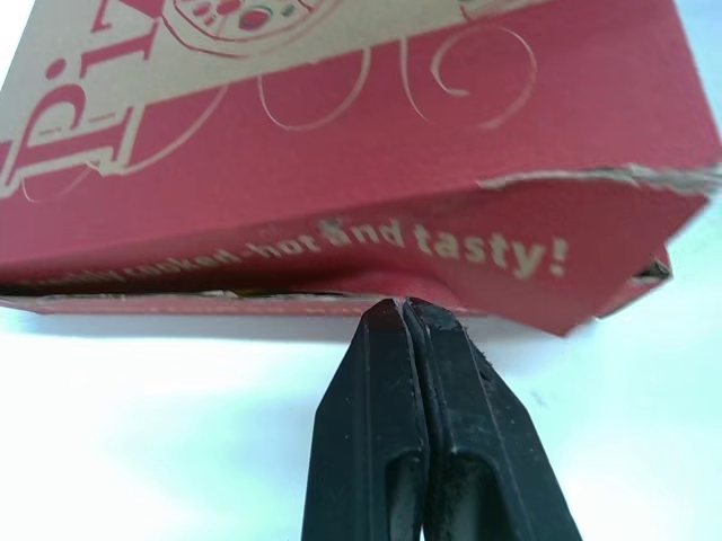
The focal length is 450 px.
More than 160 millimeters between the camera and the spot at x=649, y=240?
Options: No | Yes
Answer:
No
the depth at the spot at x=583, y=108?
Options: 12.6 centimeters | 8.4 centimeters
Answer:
8.4 centimeters
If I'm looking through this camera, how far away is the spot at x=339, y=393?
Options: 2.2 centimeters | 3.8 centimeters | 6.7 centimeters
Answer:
6.7 centimeters
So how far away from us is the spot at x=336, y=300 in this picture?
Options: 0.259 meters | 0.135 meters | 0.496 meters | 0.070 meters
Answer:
0.135 meters
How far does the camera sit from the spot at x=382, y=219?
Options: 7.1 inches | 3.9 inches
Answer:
3.9 inches
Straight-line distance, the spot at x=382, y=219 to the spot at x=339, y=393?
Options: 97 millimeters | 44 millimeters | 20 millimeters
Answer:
44 millimeters
